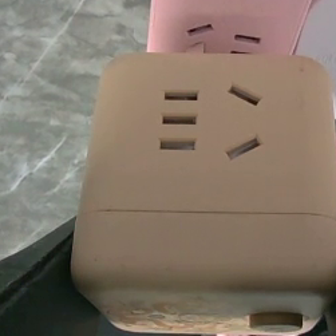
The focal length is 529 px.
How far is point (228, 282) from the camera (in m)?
0.102
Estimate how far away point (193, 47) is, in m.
0.159
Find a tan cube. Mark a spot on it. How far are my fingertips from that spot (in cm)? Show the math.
Where the fingertips would meet: pixel (213, 217), depth ≈ 14.9 cm
Tan cube: pixel (210, 169), depth ≈ 11.0 cm
Ahead = object depth - fingertip depth = 11.0 - 14.9 = -3.9 cm
Right of the fingertips ≈ 0.1 cm
Down from the fingertips ≈ -1.5 cm
Straight-line distance = √(ahead² + right² + down²) = √((-3.9)² + 0.1² + (-1.5)²) = 4.2 cm
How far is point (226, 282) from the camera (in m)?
0.102
